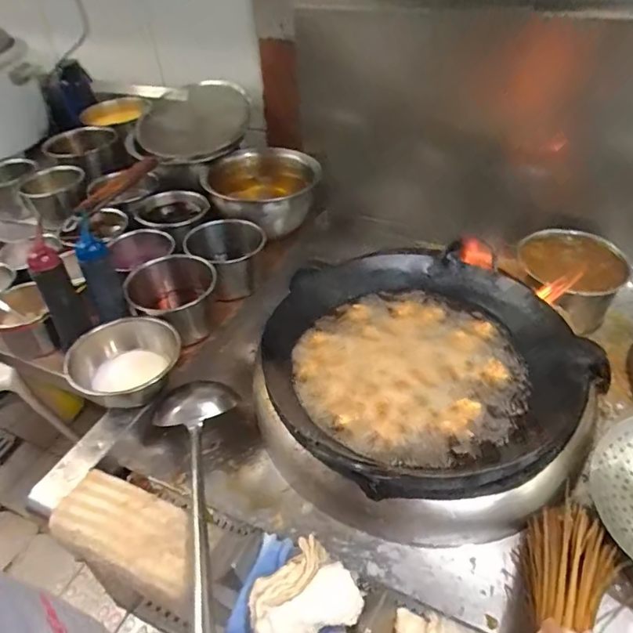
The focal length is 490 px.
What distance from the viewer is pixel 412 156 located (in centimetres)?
122.1

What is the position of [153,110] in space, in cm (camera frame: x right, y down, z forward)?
(-43.7, -55.2, 131.5)

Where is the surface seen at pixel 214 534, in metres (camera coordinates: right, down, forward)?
(-0.130, 0.277, 0.625)

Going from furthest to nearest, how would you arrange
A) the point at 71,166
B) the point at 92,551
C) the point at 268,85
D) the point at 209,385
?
the point at 268,85, the point at 71,166, the point at 209,385, the point at 92,551

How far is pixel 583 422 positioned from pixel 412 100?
78.7 centimetres

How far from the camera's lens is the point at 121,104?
1.373 metres

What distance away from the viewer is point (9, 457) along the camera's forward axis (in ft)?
5.491

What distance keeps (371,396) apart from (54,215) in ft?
2.998

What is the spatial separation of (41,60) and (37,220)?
48.5 centimetres

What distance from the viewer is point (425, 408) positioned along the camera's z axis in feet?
2.255

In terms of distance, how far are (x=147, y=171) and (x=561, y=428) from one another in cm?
94.1

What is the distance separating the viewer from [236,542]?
23.59 inches

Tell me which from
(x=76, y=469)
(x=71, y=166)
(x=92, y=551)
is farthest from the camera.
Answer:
(x=71, y=166)

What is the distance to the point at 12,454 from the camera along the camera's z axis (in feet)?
5.522

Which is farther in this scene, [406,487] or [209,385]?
[209,385]

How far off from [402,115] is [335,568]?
0.982 m

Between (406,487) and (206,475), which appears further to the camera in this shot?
(206,475)

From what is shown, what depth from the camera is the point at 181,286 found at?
3.138ft

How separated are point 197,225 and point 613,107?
2.763 ft

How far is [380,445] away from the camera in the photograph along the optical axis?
637 millimetres

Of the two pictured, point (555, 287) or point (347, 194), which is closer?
point (555, 287)

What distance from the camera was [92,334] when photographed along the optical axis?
806mm

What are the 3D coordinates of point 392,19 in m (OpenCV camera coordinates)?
(0.152, -0.590, 0.976)
